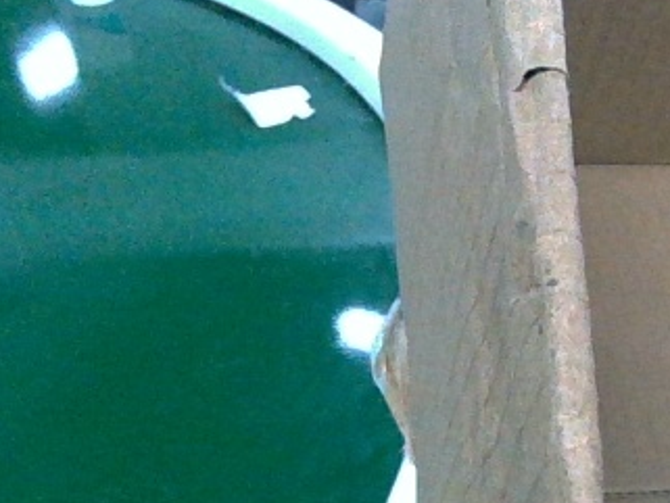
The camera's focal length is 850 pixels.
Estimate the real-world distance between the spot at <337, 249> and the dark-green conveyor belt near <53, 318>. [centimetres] About 22.9 cm.
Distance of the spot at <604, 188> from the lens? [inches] About 13.7 in.
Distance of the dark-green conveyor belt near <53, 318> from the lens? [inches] About 26.0 in.
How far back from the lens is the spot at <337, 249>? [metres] About 0.739 m.
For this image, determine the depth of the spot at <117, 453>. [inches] About 21.7 in.
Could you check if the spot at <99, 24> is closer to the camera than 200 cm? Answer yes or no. Yes.
